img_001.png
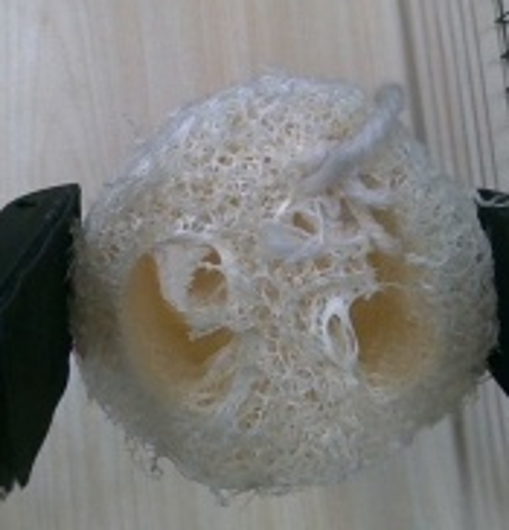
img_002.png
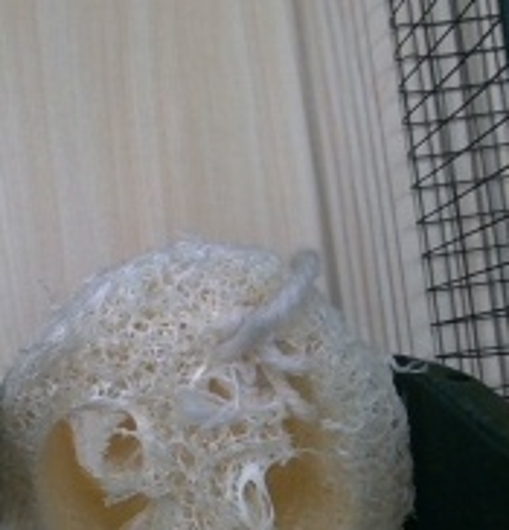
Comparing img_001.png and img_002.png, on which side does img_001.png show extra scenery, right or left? Left
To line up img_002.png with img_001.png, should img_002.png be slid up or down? Up
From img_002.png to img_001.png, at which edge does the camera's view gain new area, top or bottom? Bottom
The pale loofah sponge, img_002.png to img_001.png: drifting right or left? Right
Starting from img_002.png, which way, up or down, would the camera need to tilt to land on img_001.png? Down
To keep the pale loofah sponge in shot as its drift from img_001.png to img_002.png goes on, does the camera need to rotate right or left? Left
